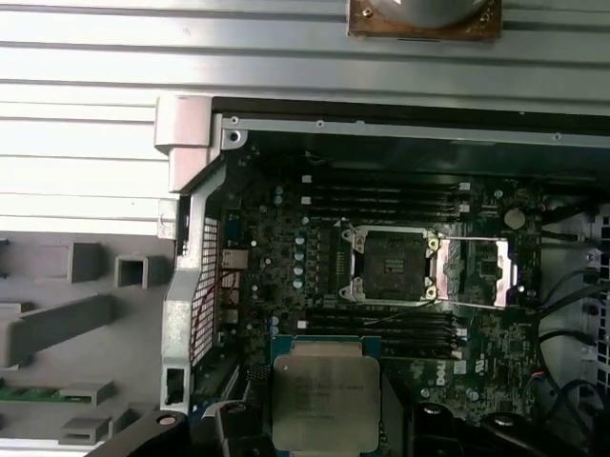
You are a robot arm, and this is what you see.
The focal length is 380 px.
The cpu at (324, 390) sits 150 mm from the camera.
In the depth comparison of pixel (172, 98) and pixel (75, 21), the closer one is pixel (172, 98).
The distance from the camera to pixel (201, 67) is 393 mm.
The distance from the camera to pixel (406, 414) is 114 mm.
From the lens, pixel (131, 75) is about 394 mm away.
